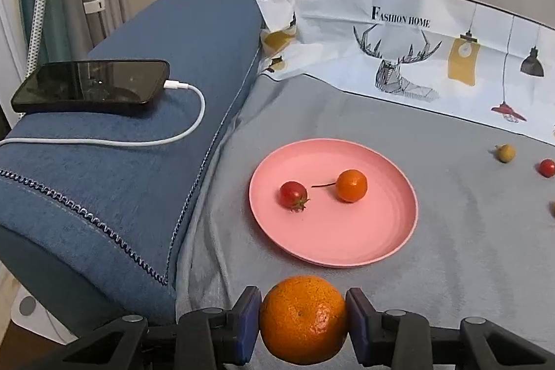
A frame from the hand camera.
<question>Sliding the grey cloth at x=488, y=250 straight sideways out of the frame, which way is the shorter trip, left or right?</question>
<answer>right</answer>
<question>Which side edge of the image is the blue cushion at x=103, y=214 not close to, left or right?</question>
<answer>right</answer>
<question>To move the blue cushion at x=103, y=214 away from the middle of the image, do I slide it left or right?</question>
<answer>left</answer>
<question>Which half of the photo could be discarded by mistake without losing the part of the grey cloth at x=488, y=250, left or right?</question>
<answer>left</answer>
